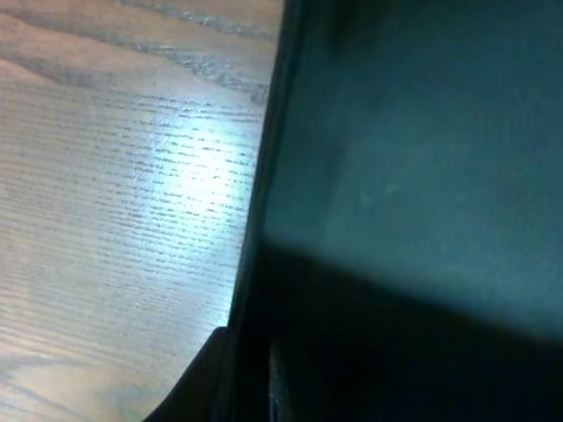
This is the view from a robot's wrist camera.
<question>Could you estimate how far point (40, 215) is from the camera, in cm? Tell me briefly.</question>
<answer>From the lens, point (40, 215) is about 18 centimetres away.</answer>
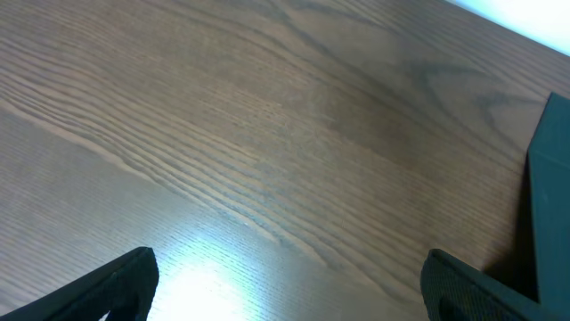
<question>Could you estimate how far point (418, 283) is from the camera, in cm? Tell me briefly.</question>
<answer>From the lens, point (418, 283) is about 33 centimetres away.</answer>
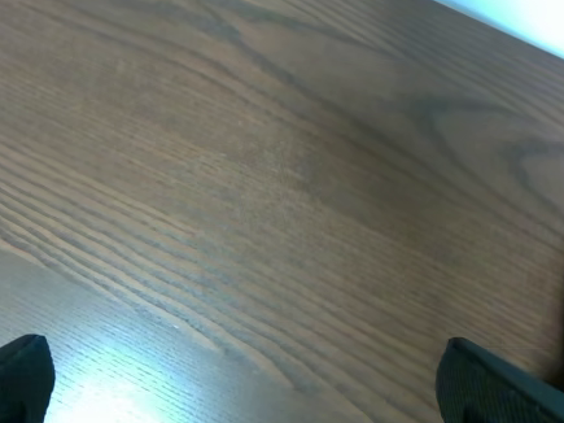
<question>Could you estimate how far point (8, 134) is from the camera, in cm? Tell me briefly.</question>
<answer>From the lens, point (8, 134) is about 33 centimetres away.</answer>
